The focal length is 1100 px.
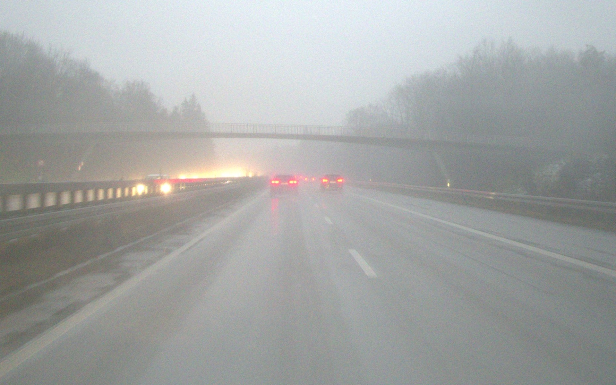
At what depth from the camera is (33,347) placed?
939cm

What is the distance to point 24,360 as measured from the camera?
8.95 metres

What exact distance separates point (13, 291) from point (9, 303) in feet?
2.88

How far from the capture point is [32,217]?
60.9ft

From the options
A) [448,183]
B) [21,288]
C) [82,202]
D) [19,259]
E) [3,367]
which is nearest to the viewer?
[3,367]

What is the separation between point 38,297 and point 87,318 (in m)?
1.59

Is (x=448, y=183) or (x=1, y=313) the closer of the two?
(x=1, y=313)

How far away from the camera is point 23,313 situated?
1187cm

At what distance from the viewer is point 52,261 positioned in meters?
16.1

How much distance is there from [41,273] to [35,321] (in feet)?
11.3

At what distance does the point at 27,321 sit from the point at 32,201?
737 centimetres

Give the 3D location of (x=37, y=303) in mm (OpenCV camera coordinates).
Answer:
(-3129, 1334, 12804)

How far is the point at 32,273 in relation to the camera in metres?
14.7

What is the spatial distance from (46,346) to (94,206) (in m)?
14.5

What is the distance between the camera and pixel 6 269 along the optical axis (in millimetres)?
14581

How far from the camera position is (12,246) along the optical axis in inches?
684

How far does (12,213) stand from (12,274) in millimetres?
3175

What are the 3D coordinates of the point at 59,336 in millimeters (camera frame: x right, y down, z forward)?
(-2300, 1369, 10274)

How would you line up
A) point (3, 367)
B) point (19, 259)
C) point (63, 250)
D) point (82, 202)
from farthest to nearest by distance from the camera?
1. point (82, 202)
2. point (63, 250)
3. point (19, 259)
4. point (3, 367)

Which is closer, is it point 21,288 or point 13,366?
point 13,366

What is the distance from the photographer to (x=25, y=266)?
15147 mm

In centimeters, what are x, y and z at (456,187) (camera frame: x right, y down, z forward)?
(917, -9, 6706)

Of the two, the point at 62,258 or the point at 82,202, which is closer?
the point at 62,258
